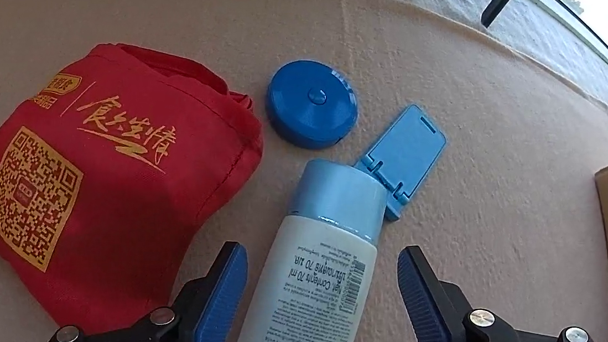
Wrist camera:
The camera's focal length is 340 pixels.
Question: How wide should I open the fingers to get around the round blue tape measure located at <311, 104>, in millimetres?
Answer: 49 mm.

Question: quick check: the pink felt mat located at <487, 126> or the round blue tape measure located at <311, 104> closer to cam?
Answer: The round blue tape measure.

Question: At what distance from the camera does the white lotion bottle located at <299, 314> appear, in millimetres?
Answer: 118 mm.

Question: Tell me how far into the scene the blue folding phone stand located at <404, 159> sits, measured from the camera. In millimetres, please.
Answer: 195 mm.

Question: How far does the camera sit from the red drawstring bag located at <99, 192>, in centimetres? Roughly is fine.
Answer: 9 cm.

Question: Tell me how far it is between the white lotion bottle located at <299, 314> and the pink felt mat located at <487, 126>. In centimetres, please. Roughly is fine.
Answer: 21 cm.

